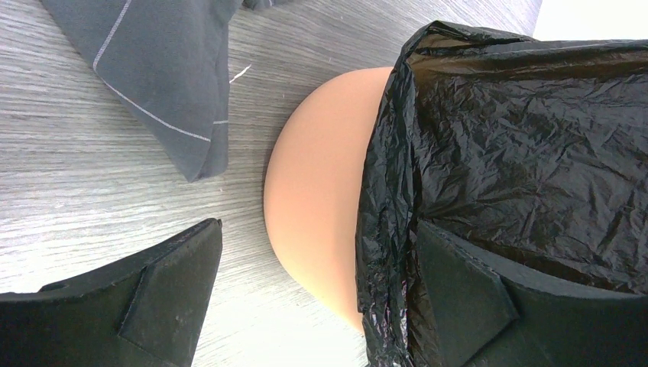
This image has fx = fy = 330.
Please say distance from gripper finger tip until the black trash bag at (507,160). Measure in inches. Answer: 3.2 inches.
